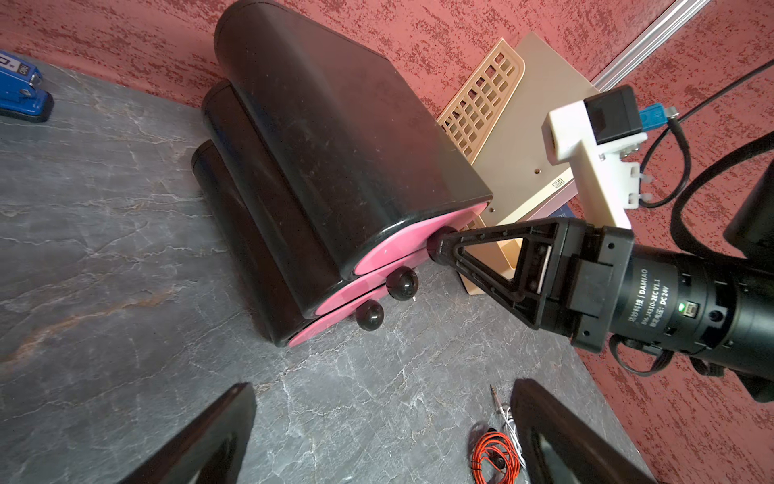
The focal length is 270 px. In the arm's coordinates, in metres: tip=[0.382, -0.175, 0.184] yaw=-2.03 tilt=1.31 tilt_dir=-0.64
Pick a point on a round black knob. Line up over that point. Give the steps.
Round black knob: pixel (369, 313)
Spot straight below the gripper: (247, 465)
Error right in the image ≈ 0.067 m
Error up in the image ≈ 0.112 m
Image right, in the arm's axes = (cos(yaw), sin(yaw)) = (cos(-2.03), sin(-2.03)) = (-0.443, -0.896)
Image up, in the arm's axes = (-sin(yaw), cos(yaw)) = (0.896, -0.443)
Move = error right · image right + error up · image up = 0.067 · (-0.443, -0.896) + 0.112 · (0.896, -0.443) = (0.071, -0.110) m
Goal = tip + move = (0.382, -0.175) + (0.071, -0.110) = (0.453, -0.285) m
Length of the move = √(0.071² + (-0.110)²) = 0.131 m
Lined up before the move (within 0.02 m)? 0.131 ≥ 0.02, so no
